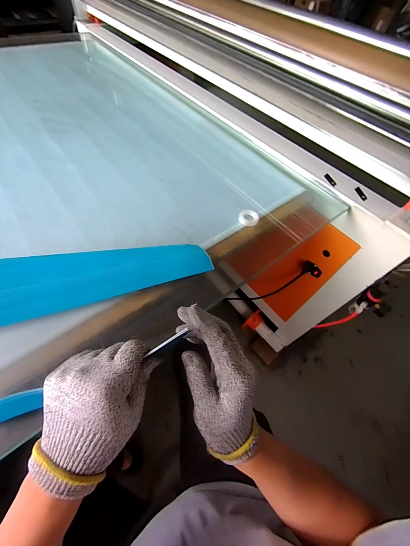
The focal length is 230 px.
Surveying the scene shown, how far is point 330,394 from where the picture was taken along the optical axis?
1.055 meters

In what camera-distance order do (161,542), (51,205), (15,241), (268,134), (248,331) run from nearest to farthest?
1. (161,542)
2. (15,241)
3. (51,205)
4. (268,134)
5. (248,331)

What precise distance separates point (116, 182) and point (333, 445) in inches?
49.13

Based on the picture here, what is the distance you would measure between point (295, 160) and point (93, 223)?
0.522 meters

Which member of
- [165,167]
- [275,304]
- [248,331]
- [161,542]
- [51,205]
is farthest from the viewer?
[248,331]

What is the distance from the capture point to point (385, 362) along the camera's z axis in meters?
1.109

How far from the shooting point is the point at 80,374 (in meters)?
0.193

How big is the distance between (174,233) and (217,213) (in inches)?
4.07

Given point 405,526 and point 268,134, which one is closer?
point 405,526

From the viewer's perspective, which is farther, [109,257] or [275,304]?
[275,304]

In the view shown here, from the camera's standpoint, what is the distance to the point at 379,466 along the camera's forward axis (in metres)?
0.920

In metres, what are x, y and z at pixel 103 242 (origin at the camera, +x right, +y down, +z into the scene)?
(-0.183, -0.055, 0.421)

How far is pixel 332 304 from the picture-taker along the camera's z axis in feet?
2.377

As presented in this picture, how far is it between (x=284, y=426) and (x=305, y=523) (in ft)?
2.829

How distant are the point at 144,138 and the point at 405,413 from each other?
1.481 meters

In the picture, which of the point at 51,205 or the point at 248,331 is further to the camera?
the point at 248,331

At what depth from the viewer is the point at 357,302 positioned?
675mm

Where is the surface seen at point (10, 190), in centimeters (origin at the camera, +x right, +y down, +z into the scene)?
(-39.0, -16.7, 46.7)

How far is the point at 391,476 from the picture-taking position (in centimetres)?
91.8

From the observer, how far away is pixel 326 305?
0.746 m

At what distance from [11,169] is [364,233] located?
0.802m

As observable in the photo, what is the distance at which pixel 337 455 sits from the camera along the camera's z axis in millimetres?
942

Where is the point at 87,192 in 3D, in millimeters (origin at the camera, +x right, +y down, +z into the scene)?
(-244, -168, 483)
